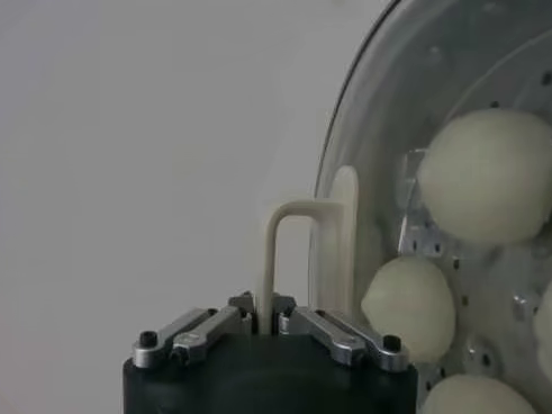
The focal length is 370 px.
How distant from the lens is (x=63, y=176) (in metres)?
0.47

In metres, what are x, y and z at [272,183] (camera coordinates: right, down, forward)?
(-0.006, -0.032, 0.514)

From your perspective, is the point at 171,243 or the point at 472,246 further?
the point at 171,243

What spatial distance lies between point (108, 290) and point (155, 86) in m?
0.28

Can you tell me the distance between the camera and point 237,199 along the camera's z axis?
508mm

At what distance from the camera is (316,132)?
52.1 centimetres

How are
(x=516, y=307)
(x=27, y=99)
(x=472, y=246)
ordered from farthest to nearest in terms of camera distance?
(x=27, y=99) → (x=472, y=246) → (x=516, y=307)

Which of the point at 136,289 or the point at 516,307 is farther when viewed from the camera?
the point at 136,289

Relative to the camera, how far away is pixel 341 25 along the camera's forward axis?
0.53 meters

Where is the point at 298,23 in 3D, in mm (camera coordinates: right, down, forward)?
(30, -254, 515)

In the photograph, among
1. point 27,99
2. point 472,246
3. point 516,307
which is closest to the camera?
point 516,307

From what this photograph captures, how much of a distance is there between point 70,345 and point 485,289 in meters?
0.49

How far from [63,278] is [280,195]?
316 mm

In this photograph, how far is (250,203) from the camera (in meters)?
0.51

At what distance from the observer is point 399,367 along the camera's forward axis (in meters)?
0.15

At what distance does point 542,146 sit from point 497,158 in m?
0.02

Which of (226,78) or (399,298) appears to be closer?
(399,298)

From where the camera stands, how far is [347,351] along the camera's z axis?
15.0 cm

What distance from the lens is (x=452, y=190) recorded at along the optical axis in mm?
202

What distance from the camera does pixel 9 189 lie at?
17.90 inches

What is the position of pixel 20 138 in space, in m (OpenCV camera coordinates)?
(-0.332, -0.088, 0.452)

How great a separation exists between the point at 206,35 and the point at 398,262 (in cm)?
39.0

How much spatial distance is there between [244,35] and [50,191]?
13.21 inches
